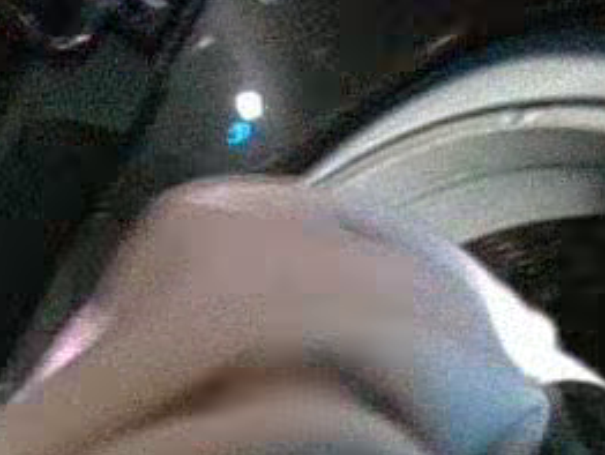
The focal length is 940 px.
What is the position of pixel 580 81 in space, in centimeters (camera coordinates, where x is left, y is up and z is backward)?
(-12.1, 6.3, -41.3)

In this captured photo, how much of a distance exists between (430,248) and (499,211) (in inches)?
15.83

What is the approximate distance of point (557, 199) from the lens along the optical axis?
466 millimetres

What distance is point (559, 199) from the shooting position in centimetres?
46.5

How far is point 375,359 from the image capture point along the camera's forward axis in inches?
2.98

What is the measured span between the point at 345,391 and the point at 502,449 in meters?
0.02

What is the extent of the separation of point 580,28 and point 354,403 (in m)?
0.38

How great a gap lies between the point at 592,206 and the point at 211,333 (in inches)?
16.07

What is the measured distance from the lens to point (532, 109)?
1.420 ft

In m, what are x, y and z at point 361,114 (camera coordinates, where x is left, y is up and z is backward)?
(-0.031, 0.058, -0.501)

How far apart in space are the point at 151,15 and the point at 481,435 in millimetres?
442

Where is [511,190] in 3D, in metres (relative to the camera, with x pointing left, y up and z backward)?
(-0.106, 0.018, -0.477)

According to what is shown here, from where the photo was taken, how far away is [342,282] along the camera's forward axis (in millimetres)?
84

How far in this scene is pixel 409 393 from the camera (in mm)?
77

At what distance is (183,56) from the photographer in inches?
20.16

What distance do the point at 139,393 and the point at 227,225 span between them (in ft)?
0.09

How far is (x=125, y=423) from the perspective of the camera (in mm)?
75

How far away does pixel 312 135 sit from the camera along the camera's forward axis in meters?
0.52
